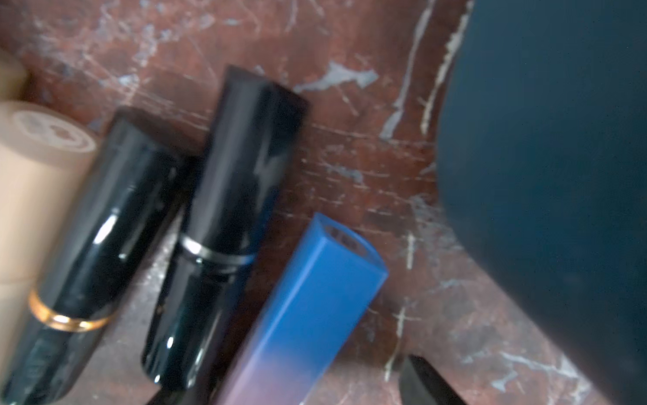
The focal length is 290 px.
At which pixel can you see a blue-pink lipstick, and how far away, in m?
[302, 309], 0.074 m

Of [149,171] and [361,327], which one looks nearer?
[149,171]

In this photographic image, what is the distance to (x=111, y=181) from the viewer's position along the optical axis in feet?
0.20

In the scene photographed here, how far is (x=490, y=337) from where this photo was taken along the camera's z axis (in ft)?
0.34

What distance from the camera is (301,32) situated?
72mm

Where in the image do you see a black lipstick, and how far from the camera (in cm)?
(221, 228), 6.3 cm

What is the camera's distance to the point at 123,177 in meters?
0.06

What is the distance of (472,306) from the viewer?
0.10m

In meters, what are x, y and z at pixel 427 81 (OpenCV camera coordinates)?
(0.027, -0.030, 0.078)

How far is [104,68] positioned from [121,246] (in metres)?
0.04

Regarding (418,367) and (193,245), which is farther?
(418,367)

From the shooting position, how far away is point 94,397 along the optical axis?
3.68 inches

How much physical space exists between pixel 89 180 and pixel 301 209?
0.05 meters

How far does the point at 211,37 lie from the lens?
0.230 ft

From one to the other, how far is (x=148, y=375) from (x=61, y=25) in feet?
0.27

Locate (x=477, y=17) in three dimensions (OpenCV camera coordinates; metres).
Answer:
(0.037, -0.042, 0.074)

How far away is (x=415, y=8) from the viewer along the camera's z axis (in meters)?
0.07

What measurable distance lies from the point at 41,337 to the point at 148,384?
0.04m
